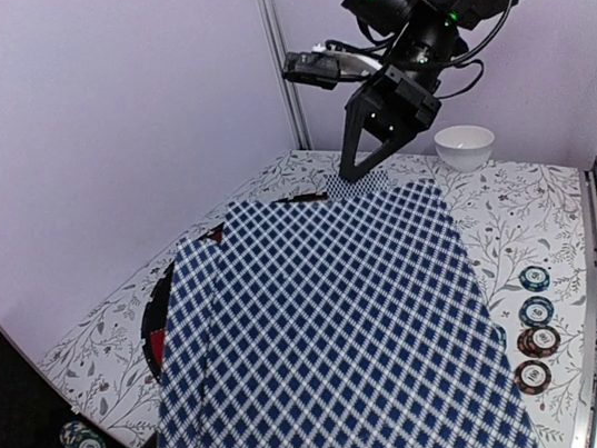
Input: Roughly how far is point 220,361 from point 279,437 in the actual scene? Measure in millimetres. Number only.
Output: 20
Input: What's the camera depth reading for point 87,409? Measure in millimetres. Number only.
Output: 412
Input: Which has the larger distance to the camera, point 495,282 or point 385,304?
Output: point 495,282
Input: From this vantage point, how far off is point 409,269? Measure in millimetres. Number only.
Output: 87
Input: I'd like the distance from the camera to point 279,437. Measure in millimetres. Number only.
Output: 63
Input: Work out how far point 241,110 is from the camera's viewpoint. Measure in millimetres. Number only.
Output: 838
